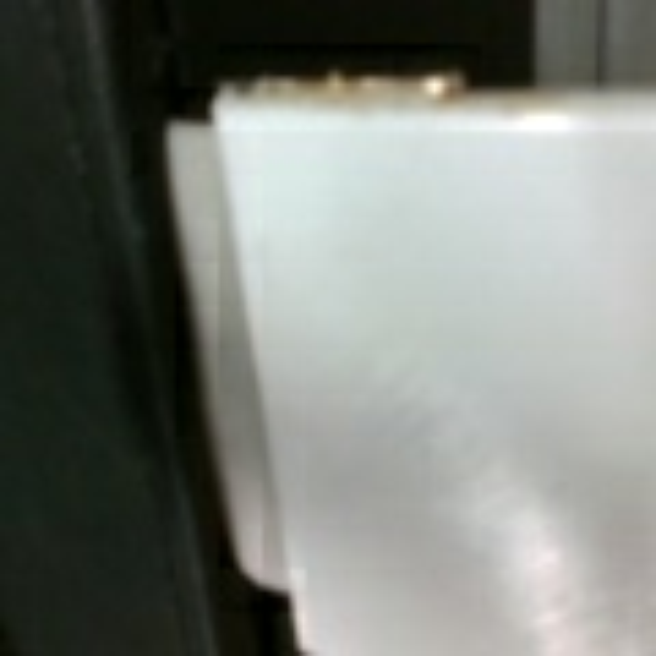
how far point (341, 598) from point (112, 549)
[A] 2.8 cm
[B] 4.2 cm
[B]
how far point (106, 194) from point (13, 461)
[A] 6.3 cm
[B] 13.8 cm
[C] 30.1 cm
[A]
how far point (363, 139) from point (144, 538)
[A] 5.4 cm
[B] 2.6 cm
[A]
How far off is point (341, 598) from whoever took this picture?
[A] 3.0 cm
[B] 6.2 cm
[B]
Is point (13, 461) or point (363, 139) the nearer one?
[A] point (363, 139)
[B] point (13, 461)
[A]
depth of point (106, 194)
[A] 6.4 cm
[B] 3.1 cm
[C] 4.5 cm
[A]
